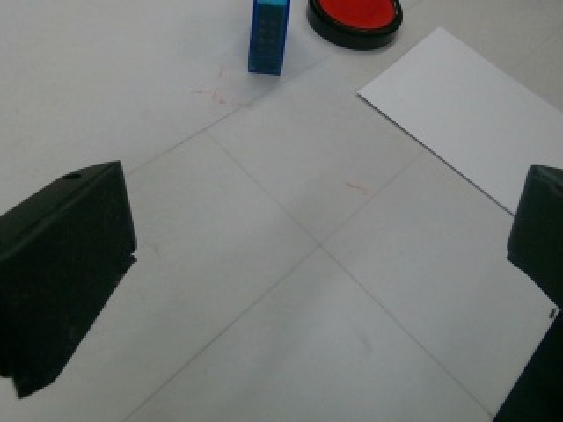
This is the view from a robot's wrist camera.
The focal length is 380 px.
Question: Which of these is closer to the viewer: the point at (190, 101) or the point at (398, 400)?
Answer: The point at (398, 400) is in front.

Question: Which of these is closer to the viewer: the point at (175, 122) or the point at (500, 48)?
Answer: The point at (175, 122) is in front.

Question: Which of these is closer to the viewer: the small blue block at (268, 34) or the point at (402, 20)?
Answer: The small blue block at (268, 34) is in front.

